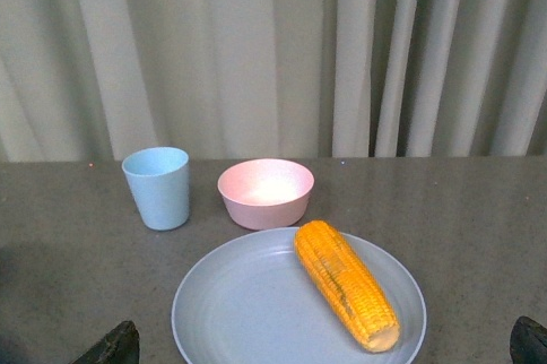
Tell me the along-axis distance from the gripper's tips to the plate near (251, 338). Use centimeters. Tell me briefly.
Estimated 22 cm.
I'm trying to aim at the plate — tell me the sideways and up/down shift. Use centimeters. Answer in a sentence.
The move is 4 cm left and 22 cm down.
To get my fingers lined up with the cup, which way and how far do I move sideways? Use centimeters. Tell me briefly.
16 cm left, approximately.
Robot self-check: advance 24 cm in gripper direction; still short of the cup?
yes
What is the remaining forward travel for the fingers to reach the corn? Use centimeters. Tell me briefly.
Close to 25 cm.
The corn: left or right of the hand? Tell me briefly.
Right, no doubt.
